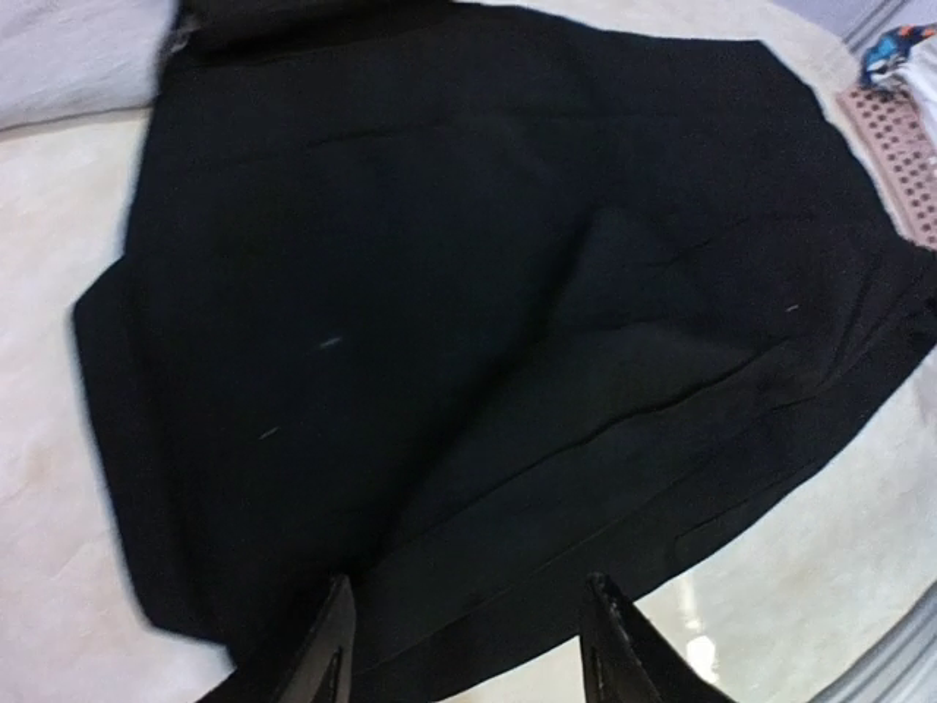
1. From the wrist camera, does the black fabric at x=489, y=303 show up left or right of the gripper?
right
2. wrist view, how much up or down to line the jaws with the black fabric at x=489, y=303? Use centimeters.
up 0.7 cm
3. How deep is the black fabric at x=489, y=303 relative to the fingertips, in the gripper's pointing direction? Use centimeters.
15.6 cm
